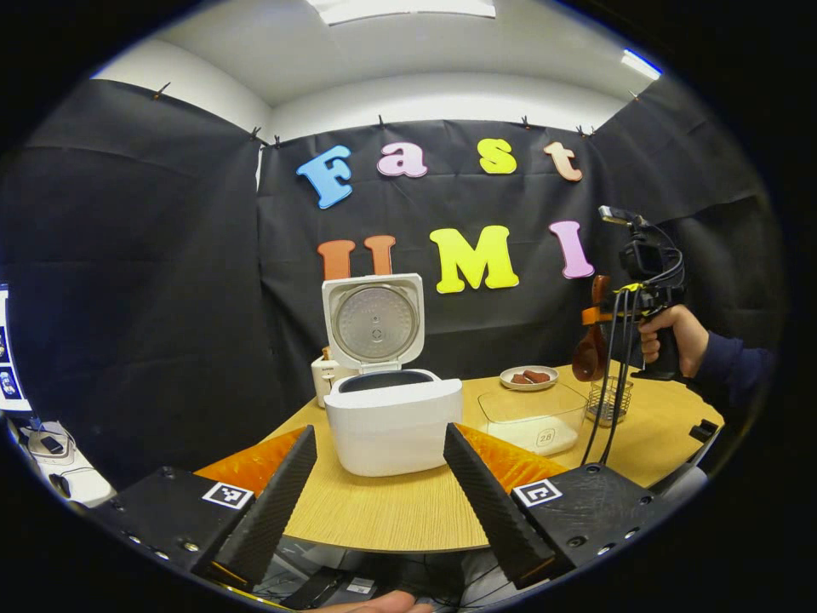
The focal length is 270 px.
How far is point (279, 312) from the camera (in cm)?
104.9
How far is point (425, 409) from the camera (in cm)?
36.6
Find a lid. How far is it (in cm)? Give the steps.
Location: (372, 303)
Edge pixels: (326, 326), (423, 320)
Apparent size = √((423 − 326)² + (326 − 320)²) = 97 px
True size ≈ 21.9 cm
Distance from the camera = focal length × true size ÷ apparent size = 270 × 21.9 ÷ 97 = 61.0 cm
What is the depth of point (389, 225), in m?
1.050
